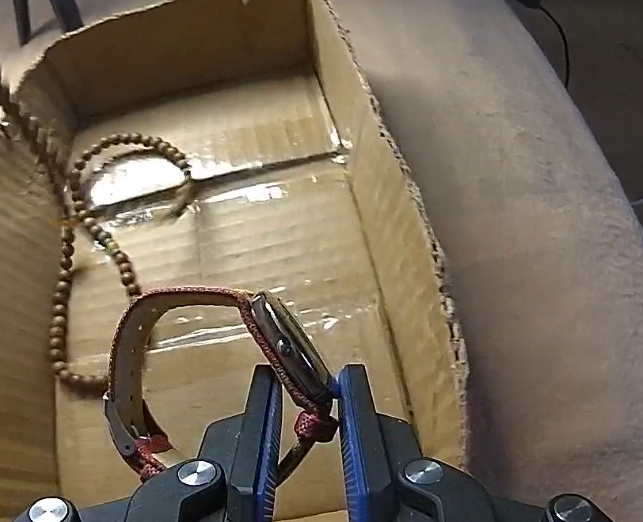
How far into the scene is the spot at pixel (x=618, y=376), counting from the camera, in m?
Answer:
About 0.188 meters from the camera.
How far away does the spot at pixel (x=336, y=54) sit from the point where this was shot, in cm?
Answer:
Looks like 21.4 centimeters.
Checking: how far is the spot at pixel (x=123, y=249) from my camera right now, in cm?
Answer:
Roughly 22.8 centimeters.
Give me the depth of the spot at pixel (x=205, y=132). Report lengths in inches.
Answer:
Roughly 10.1 inches from the viewpoint.
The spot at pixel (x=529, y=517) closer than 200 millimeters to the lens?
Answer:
Yes.
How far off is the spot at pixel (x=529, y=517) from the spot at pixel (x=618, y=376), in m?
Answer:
Approximately 0.158 meters.
